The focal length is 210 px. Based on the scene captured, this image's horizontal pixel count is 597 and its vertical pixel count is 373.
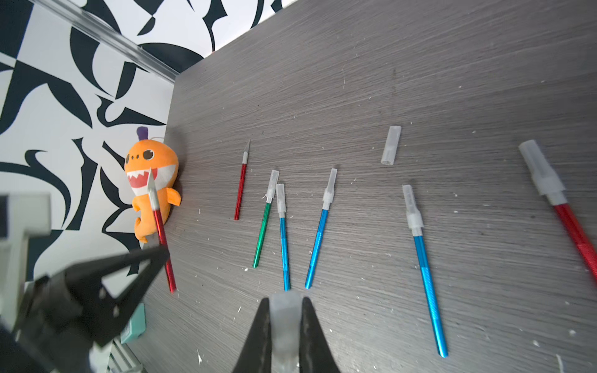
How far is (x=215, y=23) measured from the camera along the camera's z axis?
49.9cm

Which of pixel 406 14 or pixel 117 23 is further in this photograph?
pixel 117 23

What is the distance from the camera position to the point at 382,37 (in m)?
0.273

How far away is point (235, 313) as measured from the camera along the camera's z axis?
33.8cm

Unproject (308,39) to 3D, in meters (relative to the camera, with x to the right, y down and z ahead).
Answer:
(0.034, -0.237, 0.355)

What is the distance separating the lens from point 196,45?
57.3 centimetres

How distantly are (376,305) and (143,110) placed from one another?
2.508ft

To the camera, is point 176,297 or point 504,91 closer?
point 504,91

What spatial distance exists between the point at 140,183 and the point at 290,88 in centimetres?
37.5

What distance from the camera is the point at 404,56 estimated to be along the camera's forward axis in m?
0.250

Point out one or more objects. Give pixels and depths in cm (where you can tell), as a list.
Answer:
- green knife (262, 232): 32.6 cm
- capped red knife (568, 223)
- translucent protective cap (285, 323): 8.0 cm
- uncapped red knife (241, 190): 37.6 cm
- loose cap (391, 144): 23.5 cm

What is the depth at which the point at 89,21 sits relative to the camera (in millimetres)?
528

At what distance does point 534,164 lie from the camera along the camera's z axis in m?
0.161

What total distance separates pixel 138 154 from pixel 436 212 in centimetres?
54.6

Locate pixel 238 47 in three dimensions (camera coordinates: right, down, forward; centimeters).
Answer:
(-11.6, -30.9, 49.0)

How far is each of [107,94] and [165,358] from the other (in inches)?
25.09

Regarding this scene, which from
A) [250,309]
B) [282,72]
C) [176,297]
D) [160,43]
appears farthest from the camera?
[160,43]

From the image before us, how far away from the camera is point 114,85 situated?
1.932 feet
